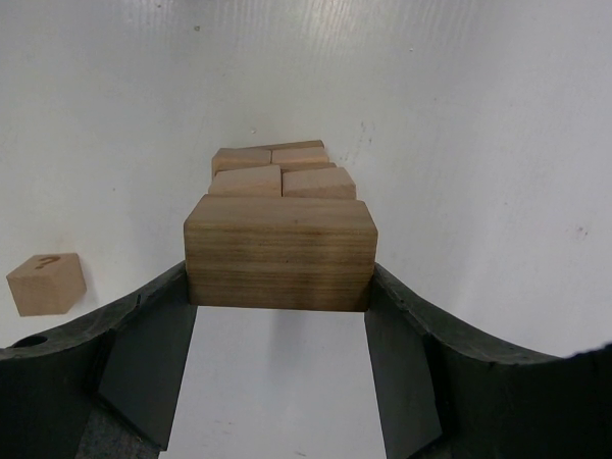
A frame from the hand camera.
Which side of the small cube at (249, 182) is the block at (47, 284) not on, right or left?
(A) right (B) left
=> A
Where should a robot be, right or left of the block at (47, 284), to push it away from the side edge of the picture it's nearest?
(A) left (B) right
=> A
